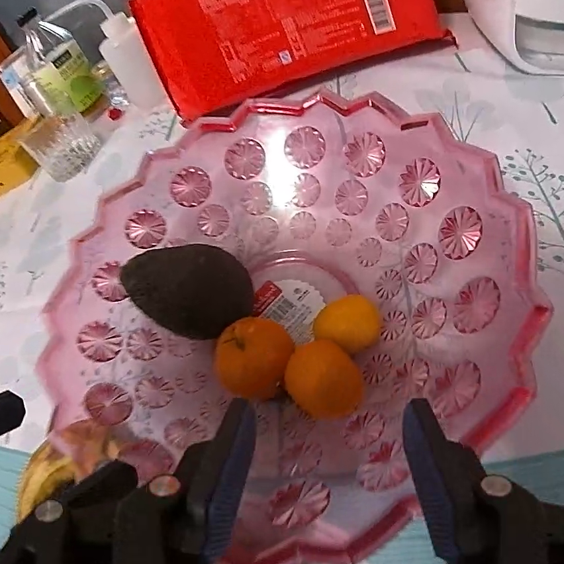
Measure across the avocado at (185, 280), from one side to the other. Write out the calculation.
True size ≈ 5.2 cm
Edges: (181, 246), (194, 338)
Size in pixels = √((194 - 181)² + (338 - 246)²) = 93 px
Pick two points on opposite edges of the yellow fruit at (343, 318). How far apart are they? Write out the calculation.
True size ≈ 3.2 cm
Edges: (322, 309), (378, 335)
Size in pixels = √((378 - 322)² + (335 - 309)²) = 62 px
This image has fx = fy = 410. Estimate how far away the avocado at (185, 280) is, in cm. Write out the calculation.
Distance = focal length × true size / size in pixels = 410 × 5.2 / 93 = 22.9 cm
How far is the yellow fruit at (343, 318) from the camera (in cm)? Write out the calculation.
Distance = focal length × true size / size in pixels = 410 × 3.2 / 62 = 21.2 cm
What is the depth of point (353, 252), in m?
0.254
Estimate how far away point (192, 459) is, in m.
0.088
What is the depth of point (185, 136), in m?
0.254
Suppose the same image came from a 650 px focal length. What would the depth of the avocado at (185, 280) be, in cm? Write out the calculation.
Distance = focal length × true size / size in pixels = 650 × 5.2 / 93 = 36.3 cm
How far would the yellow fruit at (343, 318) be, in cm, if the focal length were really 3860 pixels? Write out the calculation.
Distance = focal length × true size / size in pixels = 3860 × 3.2 / 62 = 199.2 cm
